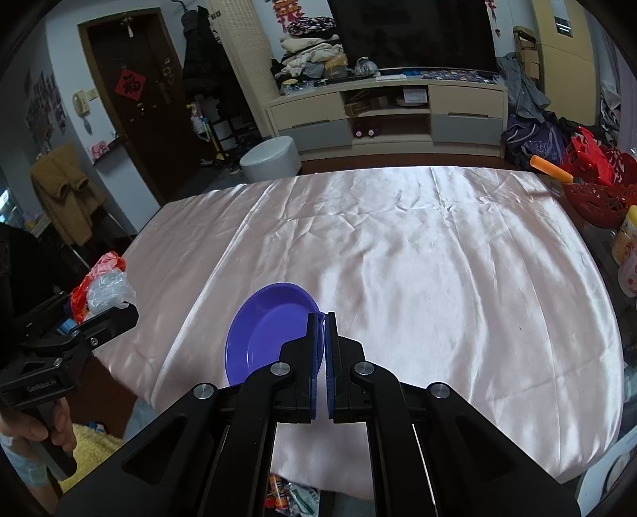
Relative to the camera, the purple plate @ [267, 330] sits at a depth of 14cm.
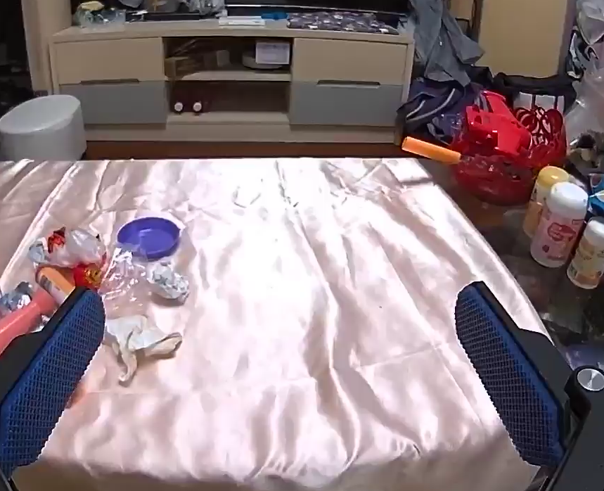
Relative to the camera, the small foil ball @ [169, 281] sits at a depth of 42cm.
